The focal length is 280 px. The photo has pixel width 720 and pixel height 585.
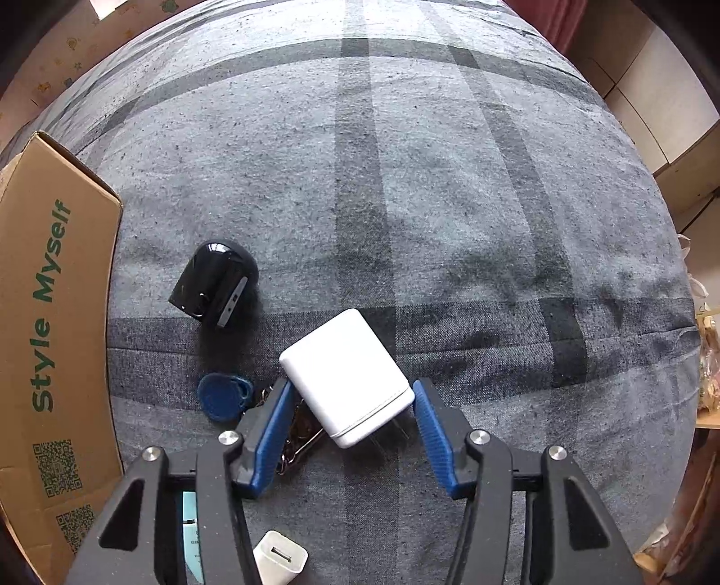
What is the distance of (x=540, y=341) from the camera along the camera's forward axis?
127mm

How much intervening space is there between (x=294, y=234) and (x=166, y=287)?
0.289 ft

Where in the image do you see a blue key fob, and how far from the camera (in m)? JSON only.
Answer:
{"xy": [224, 398], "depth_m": 0.129}

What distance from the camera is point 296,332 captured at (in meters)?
0.135

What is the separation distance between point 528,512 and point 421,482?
0.070 m

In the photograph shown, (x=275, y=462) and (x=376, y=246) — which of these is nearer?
(x=275, y=462)

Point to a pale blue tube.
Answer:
[191,540]

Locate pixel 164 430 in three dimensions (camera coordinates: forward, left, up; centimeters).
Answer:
(12.6, 11.5, -7.1)

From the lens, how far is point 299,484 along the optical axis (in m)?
0.123

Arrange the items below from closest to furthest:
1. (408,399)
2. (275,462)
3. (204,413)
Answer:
(275,462) → (408,399) → (204,413)

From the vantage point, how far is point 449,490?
6.5 cm

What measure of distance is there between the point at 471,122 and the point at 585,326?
16.4cm

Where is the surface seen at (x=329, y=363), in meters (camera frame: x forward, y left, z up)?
(0.112, 0.011, -0.021)

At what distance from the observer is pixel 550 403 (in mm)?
120

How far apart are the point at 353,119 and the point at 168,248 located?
15.3 cm

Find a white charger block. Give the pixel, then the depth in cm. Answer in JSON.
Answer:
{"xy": [346, 371], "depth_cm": 11.1}

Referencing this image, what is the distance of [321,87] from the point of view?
0.170 meters

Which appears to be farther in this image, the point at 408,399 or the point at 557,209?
the point at 557,209

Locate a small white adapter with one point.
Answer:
(279, 558)

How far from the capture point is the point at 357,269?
139 mm

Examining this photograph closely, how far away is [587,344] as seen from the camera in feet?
0.407
